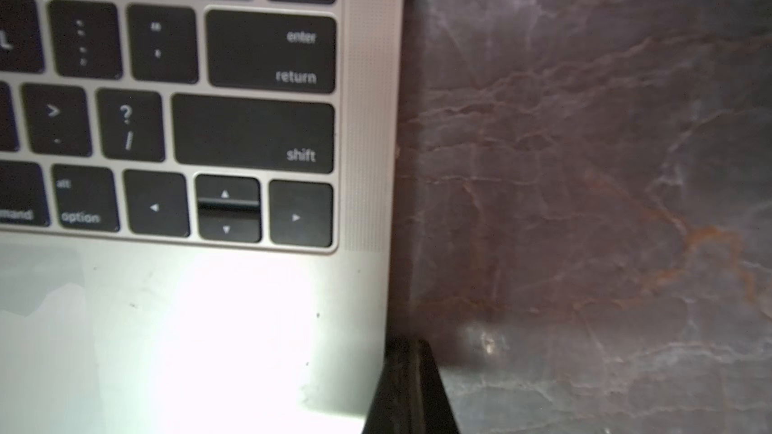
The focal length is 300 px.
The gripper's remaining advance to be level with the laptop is 15 mm.
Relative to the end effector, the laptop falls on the left.
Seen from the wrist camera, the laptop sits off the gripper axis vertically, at 82 mm up.
